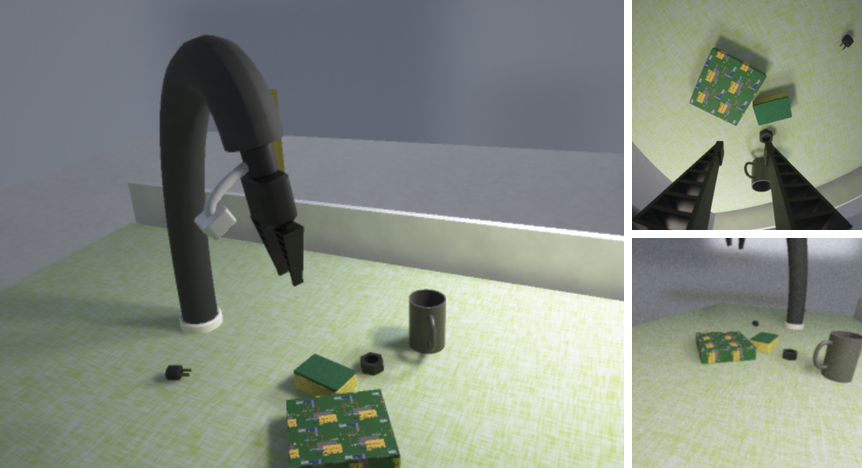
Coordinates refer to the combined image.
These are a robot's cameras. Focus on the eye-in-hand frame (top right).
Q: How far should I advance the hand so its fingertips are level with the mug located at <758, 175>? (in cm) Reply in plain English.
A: Along where the gripper points, the separation between its tips and the mug located at <758, 175> is 22.6cm.
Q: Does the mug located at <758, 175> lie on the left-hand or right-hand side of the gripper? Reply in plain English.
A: For alignment with the mug located at <758, 175>, the direction of travel is right.
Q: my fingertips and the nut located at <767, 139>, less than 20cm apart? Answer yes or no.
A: no
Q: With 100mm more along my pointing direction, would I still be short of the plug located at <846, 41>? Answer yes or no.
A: yes
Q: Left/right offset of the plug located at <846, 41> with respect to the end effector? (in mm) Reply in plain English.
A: The side-to-side move that centers the gripper on the plug located at <846, 41> is 256mm to the right.
